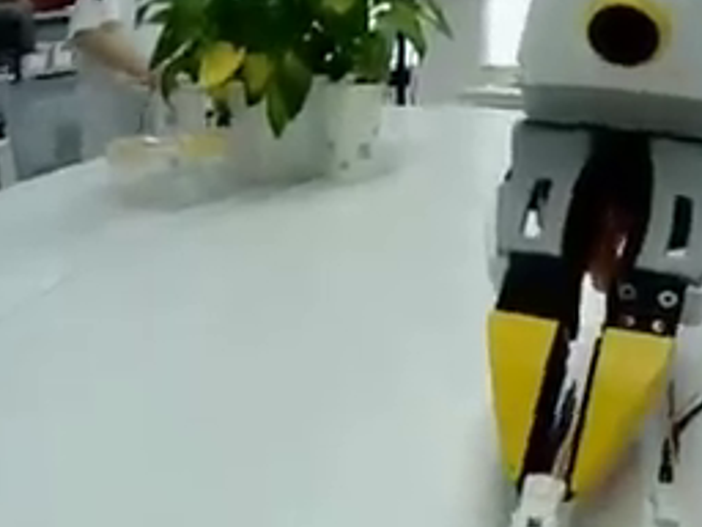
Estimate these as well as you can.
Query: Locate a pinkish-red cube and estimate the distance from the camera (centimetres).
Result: not in frame
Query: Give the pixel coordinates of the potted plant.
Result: 283,15
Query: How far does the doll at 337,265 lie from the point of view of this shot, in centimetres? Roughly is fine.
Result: can't see any doll
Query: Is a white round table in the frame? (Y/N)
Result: Y
